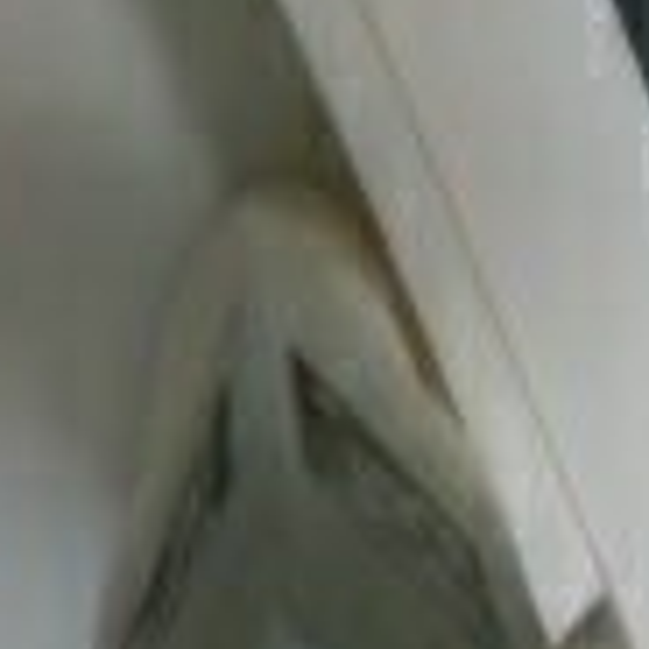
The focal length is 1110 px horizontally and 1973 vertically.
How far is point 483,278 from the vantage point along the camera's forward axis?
0.396 feet

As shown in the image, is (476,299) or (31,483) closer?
(476,299)

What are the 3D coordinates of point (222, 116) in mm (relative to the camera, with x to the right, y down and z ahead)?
(-13, -15, 141)

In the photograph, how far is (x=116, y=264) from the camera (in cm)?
14.2

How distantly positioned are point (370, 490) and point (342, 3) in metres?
0.037

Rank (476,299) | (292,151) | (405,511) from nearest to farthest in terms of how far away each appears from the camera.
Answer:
(405,511) → (476,299) → (292,151)

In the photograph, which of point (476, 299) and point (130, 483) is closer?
point (476, 299)

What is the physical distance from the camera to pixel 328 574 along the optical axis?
71mm

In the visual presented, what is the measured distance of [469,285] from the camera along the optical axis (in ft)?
0.397

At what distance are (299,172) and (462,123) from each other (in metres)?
0.031

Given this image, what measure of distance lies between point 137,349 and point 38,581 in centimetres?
2.3

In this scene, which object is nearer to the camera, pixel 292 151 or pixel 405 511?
pixel 405 511

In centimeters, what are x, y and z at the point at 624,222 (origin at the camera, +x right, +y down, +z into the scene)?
(3.2, -0.6, 12.0)

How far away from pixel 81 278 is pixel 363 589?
3.02 inches

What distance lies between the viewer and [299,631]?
0.063 m

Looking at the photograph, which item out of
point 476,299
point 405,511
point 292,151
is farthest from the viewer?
point 292,151

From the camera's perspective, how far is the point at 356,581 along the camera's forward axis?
0.244 feet

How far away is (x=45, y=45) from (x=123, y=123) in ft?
0.036

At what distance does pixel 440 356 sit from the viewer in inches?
4.83

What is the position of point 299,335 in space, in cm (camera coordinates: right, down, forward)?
(-0.2, 0.1, 10.5)

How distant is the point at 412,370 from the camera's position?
0.126m

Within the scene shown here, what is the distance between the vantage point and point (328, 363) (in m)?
0.105

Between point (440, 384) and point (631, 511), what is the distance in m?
0.022
